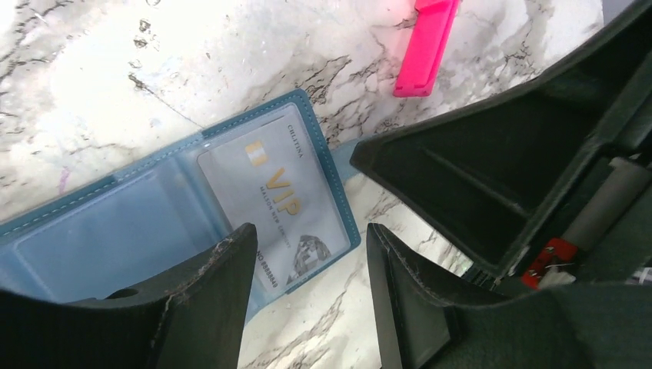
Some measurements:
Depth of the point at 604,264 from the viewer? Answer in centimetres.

approx. 9.2 cm

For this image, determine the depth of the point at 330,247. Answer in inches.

approx. 7.8 in

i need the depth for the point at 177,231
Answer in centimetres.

approx. 14.7 cm

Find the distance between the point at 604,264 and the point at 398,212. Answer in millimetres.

approx. 146 mm

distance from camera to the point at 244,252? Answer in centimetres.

approx. 12.3 cm

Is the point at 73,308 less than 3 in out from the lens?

yes

